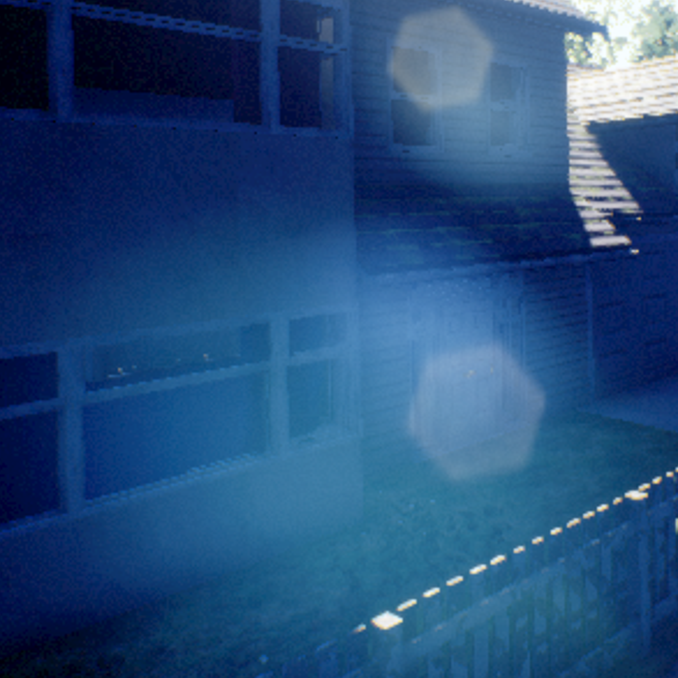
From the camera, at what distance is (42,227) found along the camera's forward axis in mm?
6824

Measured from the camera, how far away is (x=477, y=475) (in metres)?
10.4

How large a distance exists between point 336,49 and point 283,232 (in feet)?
7.34

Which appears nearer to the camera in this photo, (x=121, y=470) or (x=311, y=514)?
(x=311, y=514)

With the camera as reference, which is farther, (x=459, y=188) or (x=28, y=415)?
(x=459, y=188)

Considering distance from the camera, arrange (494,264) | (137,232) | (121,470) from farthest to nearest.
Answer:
1. (121,470)
2. (494,264)
3. (137,232)

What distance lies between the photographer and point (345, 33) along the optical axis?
27.0 ft

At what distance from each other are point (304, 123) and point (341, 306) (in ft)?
7.14

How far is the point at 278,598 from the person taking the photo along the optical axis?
7.68 m

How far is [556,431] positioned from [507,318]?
1976mm

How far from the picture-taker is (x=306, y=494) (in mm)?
8715

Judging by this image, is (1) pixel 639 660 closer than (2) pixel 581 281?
Yes

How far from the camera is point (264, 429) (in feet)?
29.1

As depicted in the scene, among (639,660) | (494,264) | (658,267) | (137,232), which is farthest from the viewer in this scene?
(658,267)

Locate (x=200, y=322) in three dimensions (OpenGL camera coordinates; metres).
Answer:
(-1.32, 0.22, -7.74)

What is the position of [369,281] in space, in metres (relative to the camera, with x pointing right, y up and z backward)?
(0.40, 0.73, -8.95)

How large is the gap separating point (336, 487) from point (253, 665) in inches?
99.9

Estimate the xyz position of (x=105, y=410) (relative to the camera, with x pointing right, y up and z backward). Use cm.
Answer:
(-430, -120, -1545)

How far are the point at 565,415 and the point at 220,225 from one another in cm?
767

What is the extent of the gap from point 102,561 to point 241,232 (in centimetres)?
325

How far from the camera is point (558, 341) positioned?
1275 cm

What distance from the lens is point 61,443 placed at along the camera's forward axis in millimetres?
7236

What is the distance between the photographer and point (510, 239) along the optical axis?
33.9ft
